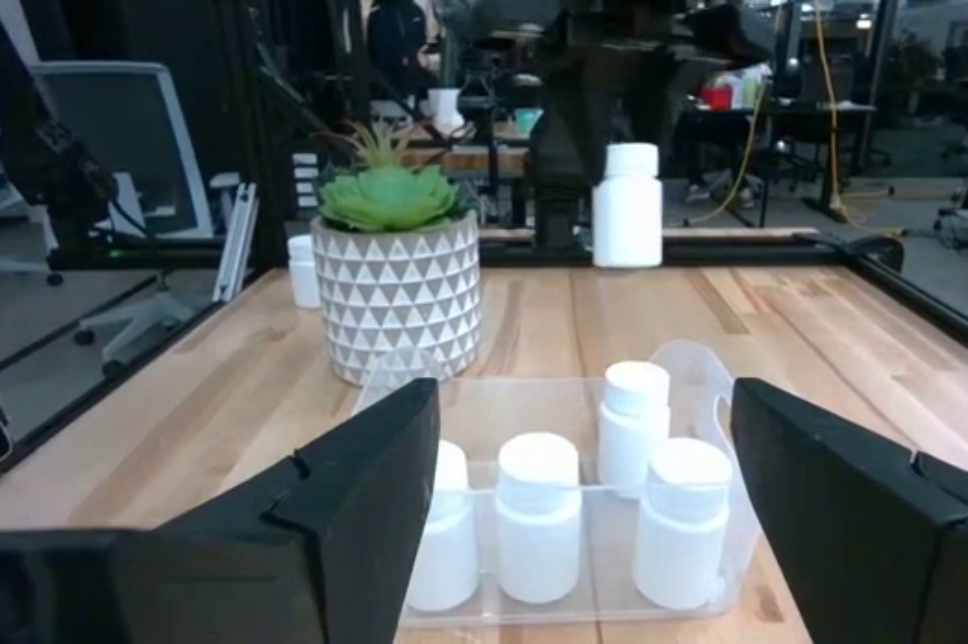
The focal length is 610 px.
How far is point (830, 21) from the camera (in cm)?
356.5
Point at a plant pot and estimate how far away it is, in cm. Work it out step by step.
Position in the image: (400, 276)
Opposite edges: (321, 301), (480, 296)
Size in pixels = sqrt((480 - 321)^2 + (301 - 296)^2) = 159 px
Real size: about 12.3 cm
Distance from the camera = focal length * real size / size in pixels = 610 * 12.3 / 159 = 47.2 cm
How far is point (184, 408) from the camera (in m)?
0.45
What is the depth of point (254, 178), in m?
0.71
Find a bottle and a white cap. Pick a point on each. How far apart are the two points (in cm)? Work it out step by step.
Bottle: pixel (539, 496), depth: about 24.8 cm
White cap: pixel (539, 456), depth: about 26.4 cm
Offset in the image plane: about 1.3 cm
Depth offset = 26.4 - 24.8 = 1.6 cm
Total distance = sqrt(offset in the image plane^2 + depth offset^2) = sqrt(1.3^2 + 1.6^2) = 2.1 cm
